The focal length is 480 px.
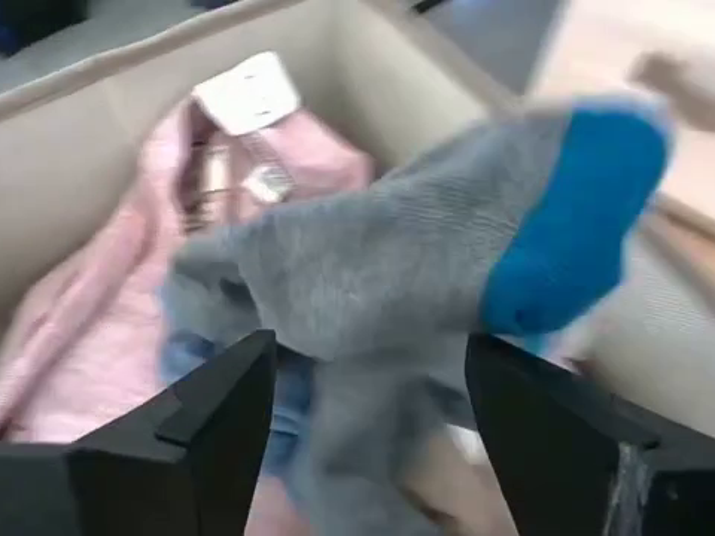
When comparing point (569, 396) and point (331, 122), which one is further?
point (331, 122)

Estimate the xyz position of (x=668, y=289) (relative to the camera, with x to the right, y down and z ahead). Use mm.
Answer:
(116, 8, 191)

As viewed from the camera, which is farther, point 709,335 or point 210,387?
point 709,335

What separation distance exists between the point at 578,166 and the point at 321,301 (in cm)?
5.9

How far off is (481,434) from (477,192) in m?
0.048

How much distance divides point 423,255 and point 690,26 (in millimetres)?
341

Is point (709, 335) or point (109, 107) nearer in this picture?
point (709, 335)

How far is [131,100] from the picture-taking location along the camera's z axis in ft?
0.776

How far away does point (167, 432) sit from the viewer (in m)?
0.061

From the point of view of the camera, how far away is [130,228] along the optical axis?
0.750 ft

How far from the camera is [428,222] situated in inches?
3.96

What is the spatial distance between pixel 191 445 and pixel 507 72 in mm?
542

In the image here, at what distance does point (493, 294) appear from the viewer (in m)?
0.096

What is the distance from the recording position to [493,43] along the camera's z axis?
550 mm

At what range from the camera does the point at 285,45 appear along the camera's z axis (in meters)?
0.276

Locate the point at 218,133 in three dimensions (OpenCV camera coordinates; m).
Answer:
(-0.074, -0.071, 0.250)

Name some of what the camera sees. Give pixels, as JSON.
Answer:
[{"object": "pink garment", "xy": [133, 300]}]

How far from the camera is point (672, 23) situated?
1.100 ft
